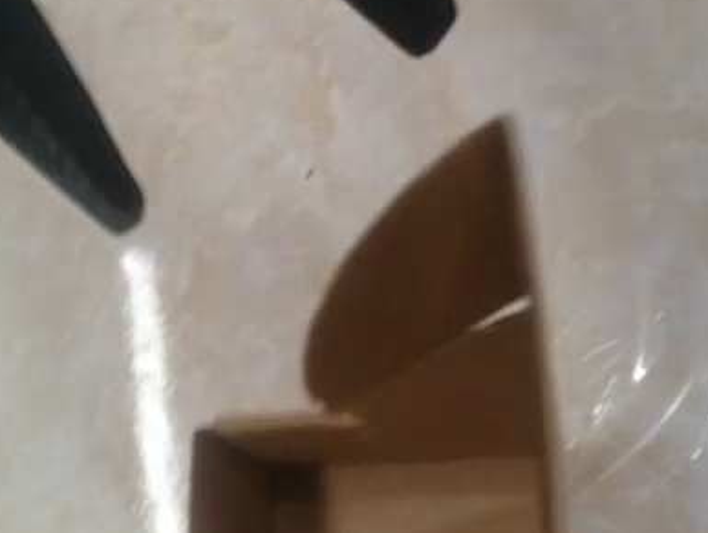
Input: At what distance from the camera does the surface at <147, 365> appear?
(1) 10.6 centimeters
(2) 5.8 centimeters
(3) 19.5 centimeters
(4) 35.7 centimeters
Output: (4)
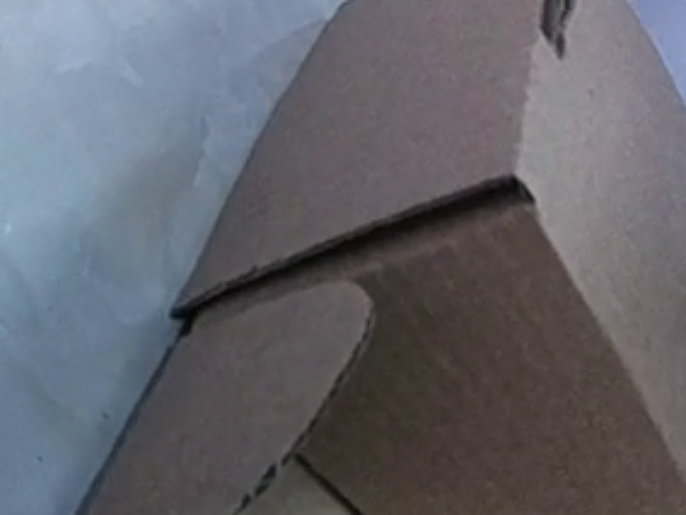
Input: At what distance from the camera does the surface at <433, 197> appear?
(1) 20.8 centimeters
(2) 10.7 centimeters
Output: (2)
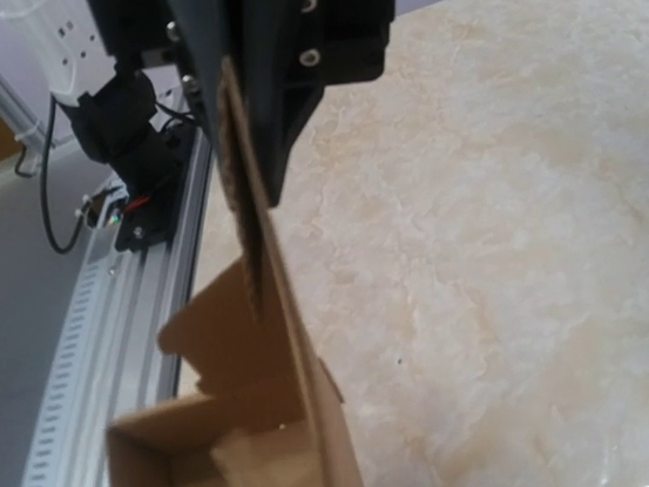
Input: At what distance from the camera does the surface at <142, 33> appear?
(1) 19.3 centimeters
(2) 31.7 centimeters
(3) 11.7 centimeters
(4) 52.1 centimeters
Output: (1)
